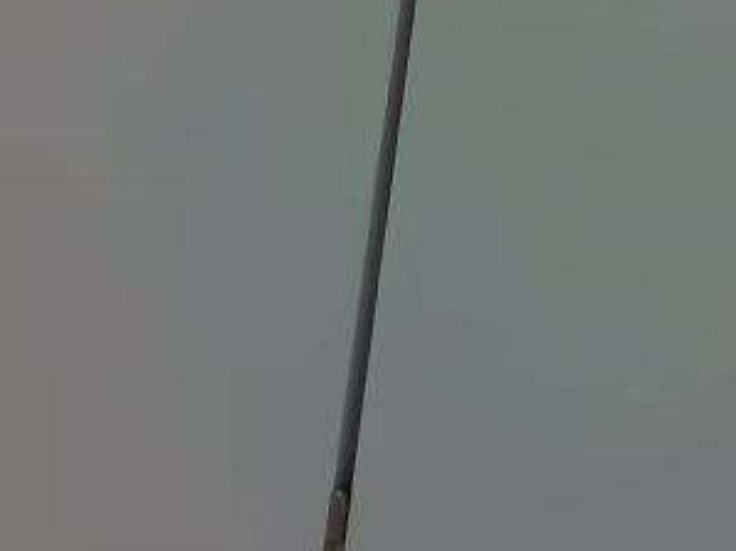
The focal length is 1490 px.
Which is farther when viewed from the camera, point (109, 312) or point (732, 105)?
point (109, 312)

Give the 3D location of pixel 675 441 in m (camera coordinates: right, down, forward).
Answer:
(0.067, 0.036, 0.328)

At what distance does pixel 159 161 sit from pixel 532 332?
0.330ft

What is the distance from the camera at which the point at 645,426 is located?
0.330 m

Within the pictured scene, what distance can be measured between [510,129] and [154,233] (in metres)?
0.093

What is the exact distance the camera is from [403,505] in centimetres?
35.0

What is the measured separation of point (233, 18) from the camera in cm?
35.5

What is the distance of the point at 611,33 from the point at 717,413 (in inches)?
3.40

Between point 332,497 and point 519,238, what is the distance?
76mm

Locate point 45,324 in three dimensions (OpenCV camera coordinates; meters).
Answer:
(-0.080, 0.012, 0.379)

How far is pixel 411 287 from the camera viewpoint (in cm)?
34.5

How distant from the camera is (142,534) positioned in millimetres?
374

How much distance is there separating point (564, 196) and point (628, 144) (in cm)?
1.8

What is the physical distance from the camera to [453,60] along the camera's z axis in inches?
13.27

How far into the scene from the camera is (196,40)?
0.359m

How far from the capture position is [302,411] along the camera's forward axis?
35.7 cm

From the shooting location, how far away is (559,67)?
12.98 inches

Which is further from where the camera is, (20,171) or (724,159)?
(20,171)

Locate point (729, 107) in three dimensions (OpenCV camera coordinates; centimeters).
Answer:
(7.8, -3.6, 31.8)

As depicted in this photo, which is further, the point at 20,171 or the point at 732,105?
the point at 20,171
